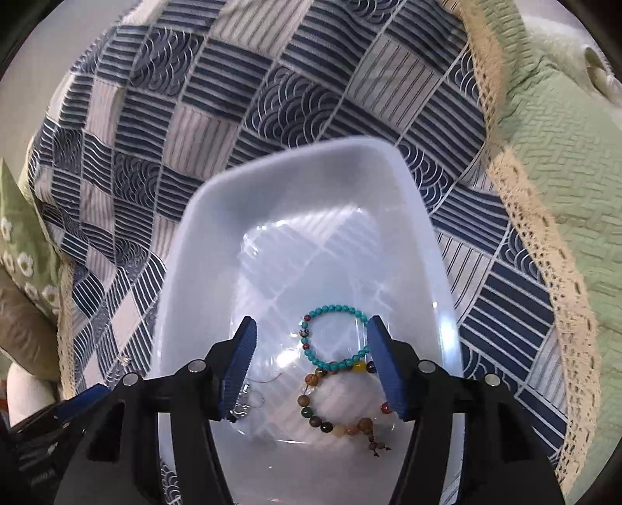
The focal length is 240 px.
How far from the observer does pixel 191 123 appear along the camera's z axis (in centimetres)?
19.1

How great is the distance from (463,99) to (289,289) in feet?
0.82

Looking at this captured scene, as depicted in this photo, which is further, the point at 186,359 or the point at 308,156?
the point at 308,156

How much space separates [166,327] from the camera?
16.5 cm

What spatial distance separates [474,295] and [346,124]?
0.19 meters

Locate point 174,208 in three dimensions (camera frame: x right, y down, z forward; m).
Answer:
(-0.170, -0.063, 0.263)

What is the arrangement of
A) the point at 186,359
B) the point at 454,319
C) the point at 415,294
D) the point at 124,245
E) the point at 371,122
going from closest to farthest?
the point at 454,319 → the point at 415,294 → the point at 186,359 → the point at 371,122 → the point at 124,245

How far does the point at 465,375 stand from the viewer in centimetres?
13.3

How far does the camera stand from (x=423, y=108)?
180mm

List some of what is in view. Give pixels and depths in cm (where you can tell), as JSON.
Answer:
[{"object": "turquoise bead bracelet", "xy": [335, 336]}, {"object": "white plastic tray", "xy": [186, 248], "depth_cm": 20.3}, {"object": "green quilted cover", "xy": [563, 155]}, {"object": "brown multicoloured bead bracelet", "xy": [342, 407]}, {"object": "daisy-print cushion", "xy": [23, 248]}]

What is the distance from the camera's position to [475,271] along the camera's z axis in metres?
0.16

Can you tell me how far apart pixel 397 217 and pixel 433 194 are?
8.2 cm

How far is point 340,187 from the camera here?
233 millimetres

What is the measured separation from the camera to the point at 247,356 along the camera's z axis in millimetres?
100

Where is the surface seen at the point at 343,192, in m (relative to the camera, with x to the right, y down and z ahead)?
(0.035, -0.068, 0.236)

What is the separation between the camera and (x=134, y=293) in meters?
0.30

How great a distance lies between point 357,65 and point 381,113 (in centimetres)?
5.3

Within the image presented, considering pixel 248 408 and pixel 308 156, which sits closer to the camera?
pixel 248 408
